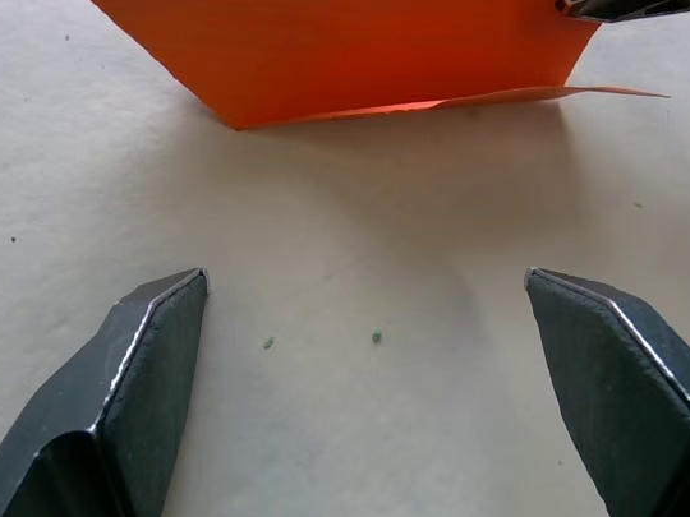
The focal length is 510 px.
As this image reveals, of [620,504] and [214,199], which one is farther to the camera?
[214,199]

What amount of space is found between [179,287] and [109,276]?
22 mm

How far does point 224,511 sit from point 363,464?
28mm

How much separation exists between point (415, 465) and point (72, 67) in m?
0.121

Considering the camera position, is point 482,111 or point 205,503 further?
point 482,111

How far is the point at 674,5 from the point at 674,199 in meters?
0.062

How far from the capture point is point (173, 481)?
8.8 centimetres

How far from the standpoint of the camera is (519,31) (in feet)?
0.455

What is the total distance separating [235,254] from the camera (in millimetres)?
111

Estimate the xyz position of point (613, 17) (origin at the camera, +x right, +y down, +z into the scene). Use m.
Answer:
(0.075, -0.067, 0.140)

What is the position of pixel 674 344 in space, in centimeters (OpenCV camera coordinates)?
(4.5, 1.2, 6.9)

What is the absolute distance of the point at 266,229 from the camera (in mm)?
116

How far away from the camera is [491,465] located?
0.354 feet

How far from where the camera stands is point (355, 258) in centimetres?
12.0

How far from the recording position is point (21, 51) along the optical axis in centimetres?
11.6

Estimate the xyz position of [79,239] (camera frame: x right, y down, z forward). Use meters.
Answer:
(-0.055, -0.004, 0.102)

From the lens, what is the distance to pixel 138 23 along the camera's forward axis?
0.091m

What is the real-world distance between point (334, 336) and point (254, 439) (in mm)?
27

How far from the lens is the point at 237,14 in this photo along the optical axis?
97 millimetres

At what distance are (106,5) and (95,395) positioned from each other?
6.7 centimetres

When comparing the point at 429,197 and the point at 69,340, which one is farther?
the point at 429,197

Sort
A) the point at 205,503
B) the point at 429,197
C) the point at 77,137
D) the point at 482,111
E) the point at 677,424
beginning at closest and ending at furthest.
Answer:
the point at 677,424 → the point at 205,503 → the point at 77,137 → the point at 429,197 → the point at 482,111

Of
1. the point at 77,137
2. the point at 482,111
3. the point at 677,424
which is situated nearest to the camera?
the point at 677,424
